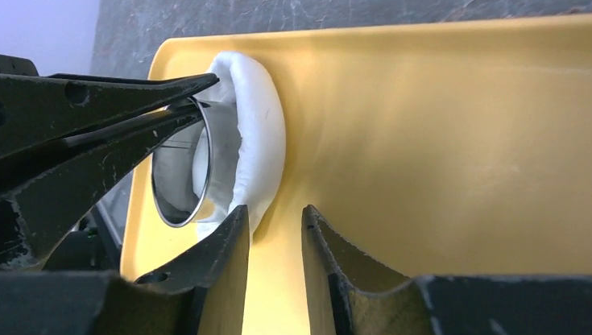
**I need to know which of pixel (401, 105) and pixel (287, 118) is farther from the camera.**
pixel (287, 118)

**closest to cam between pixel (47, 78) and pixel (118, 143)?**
pixel (47, 78)

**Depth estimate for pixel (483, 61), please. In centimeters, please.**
10.8

